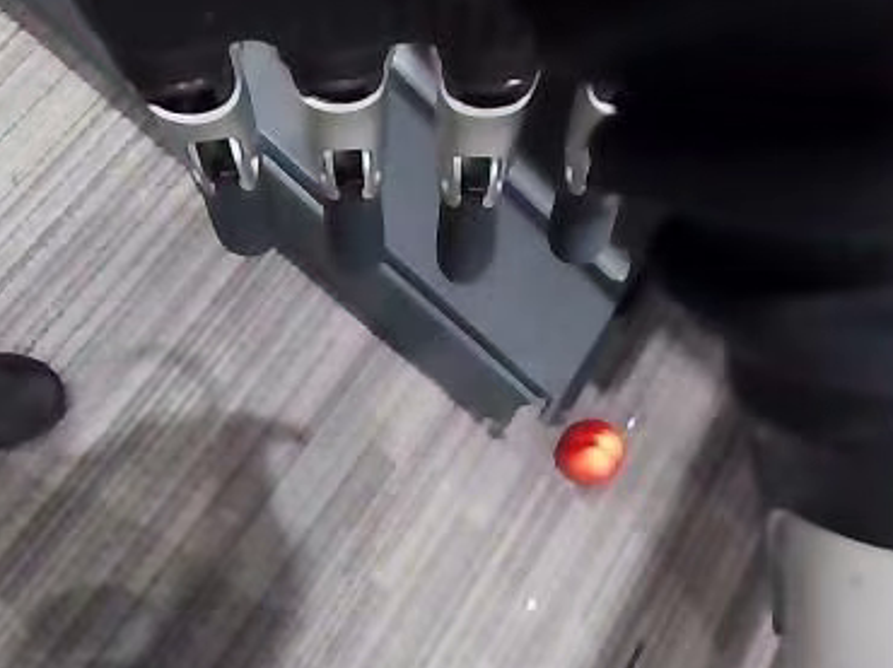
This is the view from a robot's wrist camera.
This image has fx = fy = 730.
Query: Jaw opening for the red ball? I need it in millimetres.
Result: Approx. 64mm
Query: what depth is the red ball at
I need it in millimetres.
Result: Approx. 672mm
